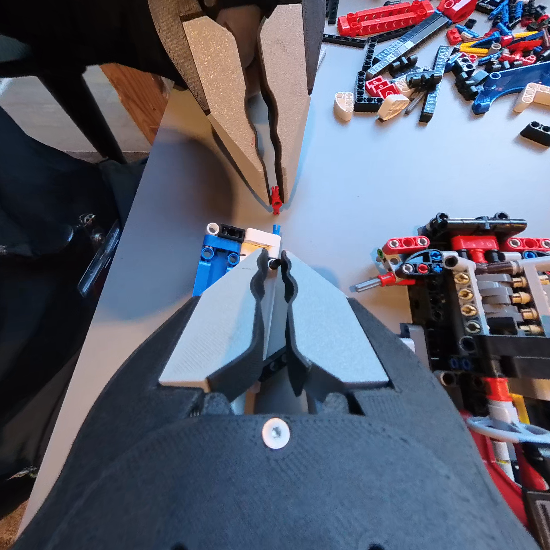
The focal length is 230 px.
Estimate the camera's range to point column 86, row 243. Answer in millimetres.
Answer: 226 mm
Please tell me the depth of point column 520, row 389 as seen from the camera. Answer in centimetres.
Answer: 10.1 cm
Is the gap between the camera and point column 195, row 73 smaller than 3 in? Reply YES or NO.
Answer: NO
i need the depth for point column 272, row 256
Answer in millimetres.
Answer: 147 mm
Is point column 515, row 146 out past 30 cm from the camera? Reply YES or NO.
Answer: NO
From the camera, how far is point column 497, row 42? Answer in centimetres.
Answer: 20.4 cm
